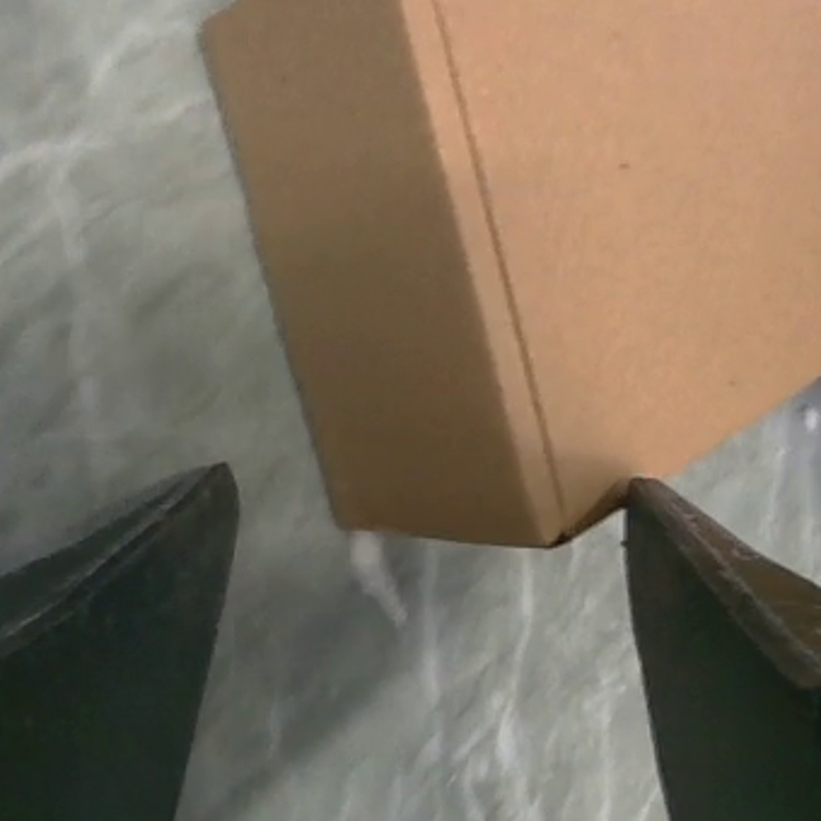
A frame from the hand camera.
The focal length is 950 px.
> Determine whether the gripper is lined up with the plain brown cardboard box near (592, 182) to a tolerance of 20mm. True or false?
False.
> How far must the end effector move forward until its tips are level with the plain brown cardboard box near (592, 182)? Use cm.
3.9cm.
